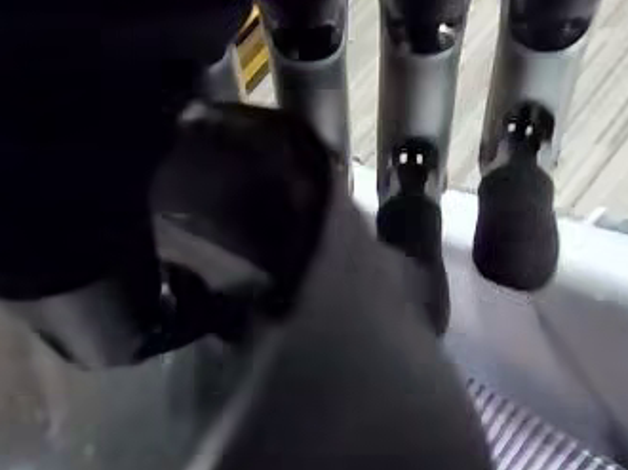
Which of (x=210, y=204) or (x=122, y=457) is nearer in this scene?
(x=210, y=204)

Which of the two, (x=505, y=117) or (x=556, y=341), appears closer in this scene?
(x=505, y=117)

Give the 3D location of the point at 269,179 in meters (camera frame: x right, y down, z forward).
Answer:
(-0.007, -0.008, 0.089)

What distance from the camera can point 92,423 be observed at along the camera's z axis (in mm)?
191

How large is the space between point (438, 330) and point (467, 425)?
0.079 ft

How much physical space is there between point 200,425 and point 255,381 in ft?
0.06

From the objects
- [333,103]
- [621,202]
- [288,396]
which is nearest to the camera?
[288,396]

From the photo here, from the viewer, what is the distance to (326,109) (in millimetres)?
109

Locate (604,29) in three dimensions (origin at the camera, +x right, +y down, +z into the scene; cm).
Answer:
(47.4, -33.4, 100.6)

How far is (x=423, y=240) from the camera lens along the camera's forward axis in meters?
0.13

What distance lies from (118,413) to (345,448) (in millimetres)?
114

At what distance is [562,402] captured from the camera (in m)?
0.17

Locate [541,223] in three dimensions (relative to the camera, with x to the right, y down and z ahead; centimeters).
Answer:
(4.8, -0.2, 12.8)

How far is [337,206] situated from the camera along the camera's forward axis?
3.63 inches

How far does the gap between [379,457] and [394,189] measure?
6.1 centimetres

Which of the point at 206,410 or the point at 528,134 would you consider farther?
the point at 528,134

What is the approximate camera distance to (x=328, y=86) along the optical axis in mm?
104

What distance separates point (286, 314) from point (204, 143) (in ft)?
0.09

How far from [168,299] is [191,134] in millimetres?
28

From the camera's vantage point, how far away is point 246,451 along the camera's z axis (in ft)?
0.28

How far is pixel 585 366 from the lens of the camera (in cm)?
15.8

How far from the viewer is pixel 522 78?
0.12 meters

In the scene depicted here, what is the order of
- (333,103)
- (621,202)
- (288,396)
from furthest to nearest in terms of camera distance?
(621,202), (333,103), (288,396)
